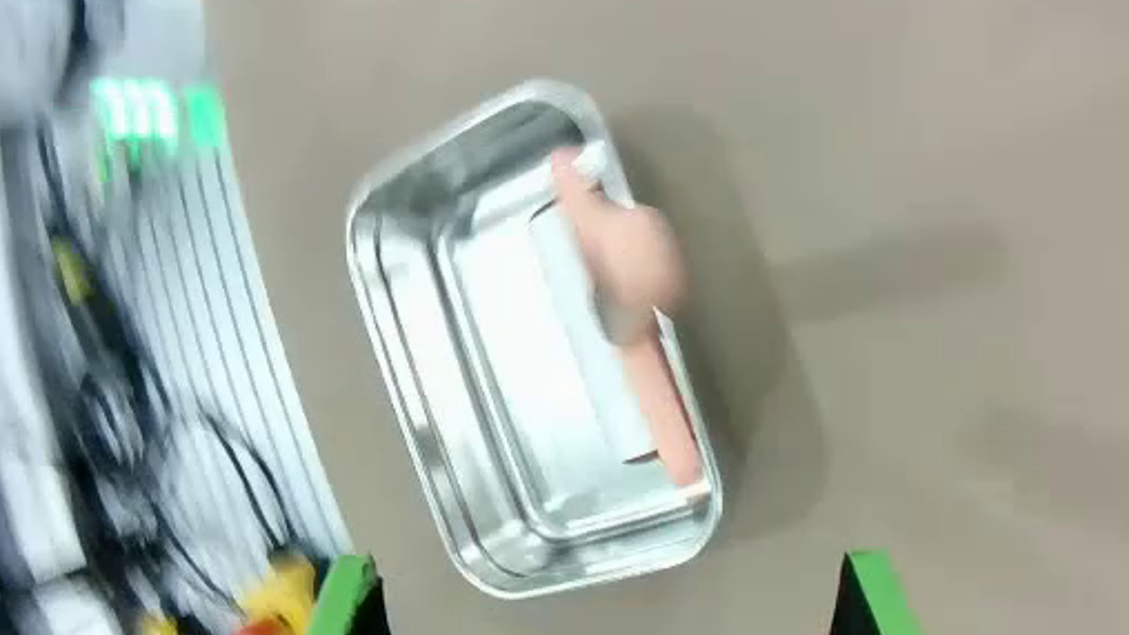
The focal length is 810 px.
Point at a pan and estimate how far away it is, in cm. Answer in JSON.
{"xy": [523, 338], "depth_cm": 37.1}
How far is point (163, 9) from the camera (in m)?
0.593
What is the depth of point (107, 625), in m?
0.772
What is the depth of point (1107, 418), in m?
0.273
